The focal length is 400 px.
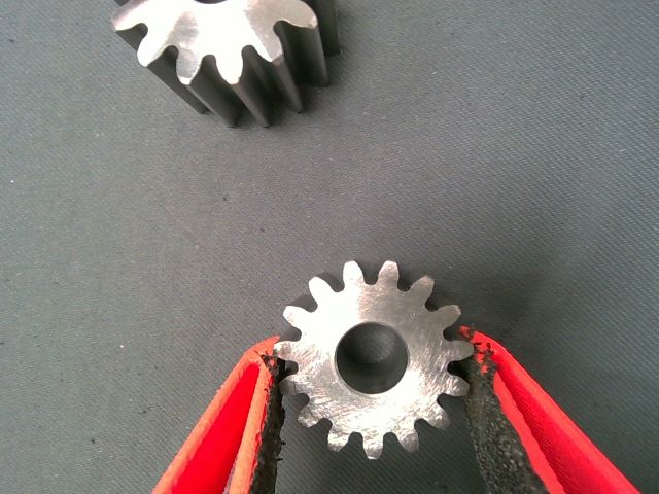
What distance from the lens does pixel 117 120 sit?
10.6 cm

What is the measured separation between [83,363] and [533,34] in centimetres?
14.6

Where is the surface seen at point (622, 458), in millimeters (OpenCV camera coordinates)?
(69, 52, 95)

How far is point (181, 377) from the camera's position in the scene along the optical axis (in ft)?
0.342

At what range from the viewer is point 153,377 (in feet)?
0.344

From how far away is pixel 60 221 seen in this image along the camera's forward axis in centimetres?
10.7

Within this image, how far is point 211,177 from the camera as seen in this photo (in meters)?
0.104

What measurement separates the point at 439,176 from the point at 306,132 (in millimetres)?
36

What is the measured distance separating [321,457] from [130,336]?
60 millimetres

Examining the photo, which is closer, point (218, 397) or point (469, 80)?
point (218, 397)

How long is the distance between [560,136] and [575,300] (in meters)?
0.040

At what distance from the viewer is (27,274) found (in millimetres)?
108

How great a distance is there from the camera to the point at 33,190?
0.108 metres

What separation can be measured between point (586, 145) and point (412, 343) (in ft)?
0.215

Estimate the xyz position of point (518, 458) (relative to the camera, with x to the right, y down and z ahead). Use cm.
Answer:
(3.0, 3.6, 6.5)

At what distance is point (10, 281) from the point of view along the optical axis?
0.356ft

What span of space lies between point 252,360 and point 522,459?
2.08 inches

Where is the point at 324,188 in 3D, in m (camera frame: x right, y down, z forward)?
(-0.003, -0.013, 0.102)

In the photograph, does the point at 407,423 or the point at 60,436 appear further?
the point at 60,436

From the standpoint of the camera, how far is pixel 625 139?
9.5 centimetres
